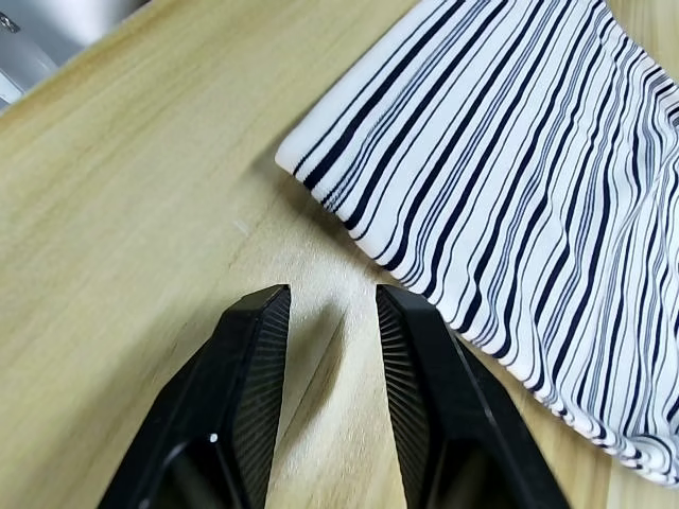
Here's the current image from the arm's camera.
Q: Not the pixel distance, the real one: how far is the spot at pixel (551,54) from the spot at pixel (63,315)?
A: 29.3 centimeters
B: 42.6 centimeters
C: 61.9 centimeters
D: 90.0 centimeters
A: A
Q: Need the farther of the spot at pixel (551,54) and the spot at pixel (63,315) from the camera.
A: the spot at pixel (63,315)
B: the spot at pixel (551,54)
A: B
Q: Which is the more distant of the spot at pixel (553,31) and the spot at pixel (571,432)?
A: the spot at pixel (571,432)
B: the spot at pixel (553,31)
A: B
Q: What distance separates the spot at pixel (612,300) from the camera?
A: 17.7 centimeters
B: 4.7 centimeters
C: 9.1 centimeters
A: A
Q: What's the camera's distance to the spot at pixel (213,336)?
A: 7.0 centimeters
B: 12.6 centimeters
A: A
